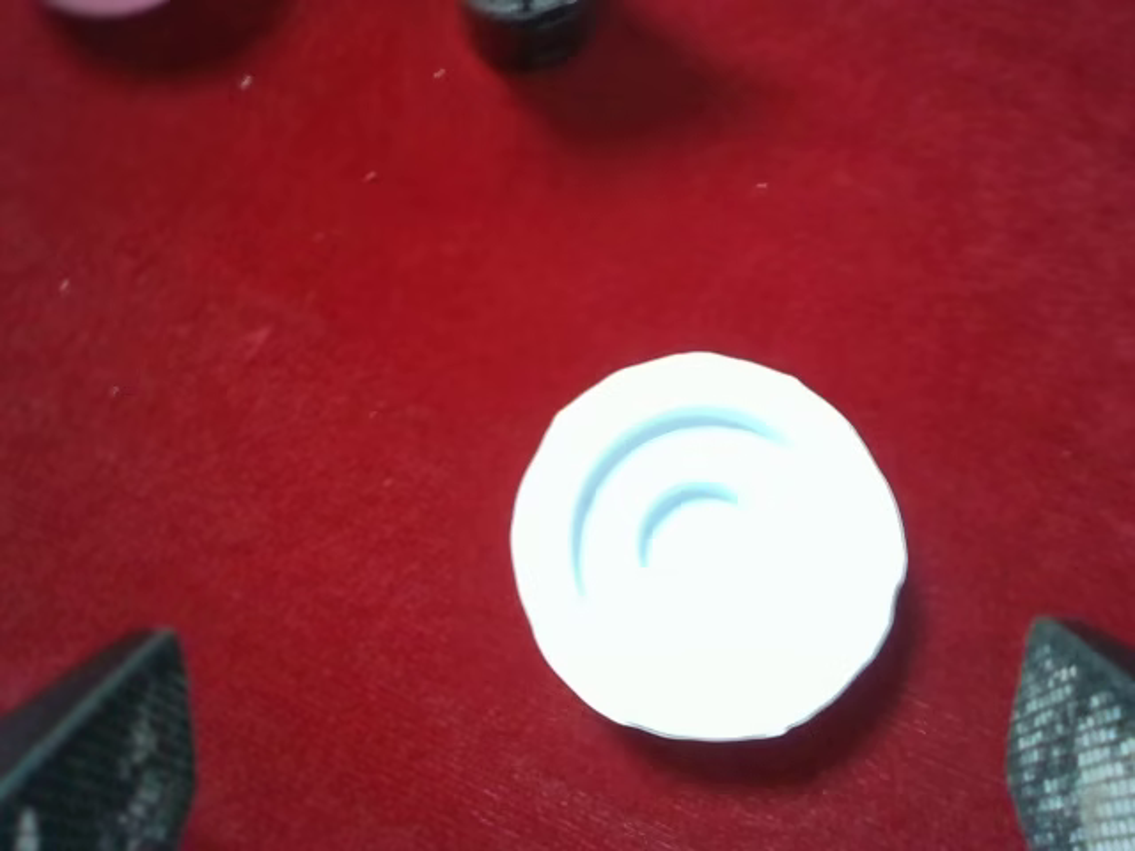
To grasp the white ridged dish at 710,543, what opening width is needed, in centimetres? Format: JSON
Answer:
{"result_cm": 10.2}
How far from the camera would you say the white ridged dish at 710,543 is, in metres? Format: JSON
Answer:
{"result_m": 0.303}
